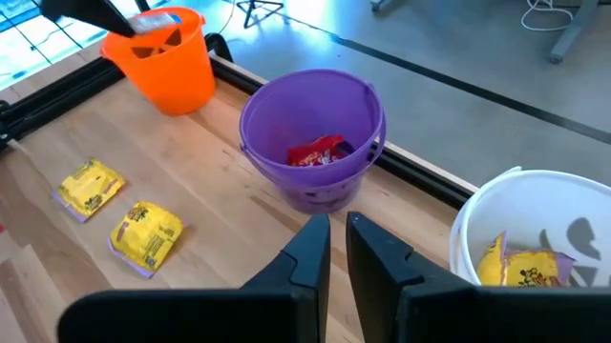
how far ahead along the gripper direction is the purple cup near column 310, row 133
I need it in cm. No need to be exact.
The purple cup near column 310, row 133 is 31 centimeters ahead.
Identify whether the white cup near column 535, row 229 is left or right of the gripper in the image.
From what I can see, right.
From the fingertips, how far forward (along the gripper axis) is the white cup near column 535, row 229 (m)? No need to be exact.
Something like 0.16 meters.
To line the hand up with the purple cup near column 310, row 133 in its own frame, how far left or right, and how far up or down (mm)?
It's 12 millimeters left and 43 millimeters down.
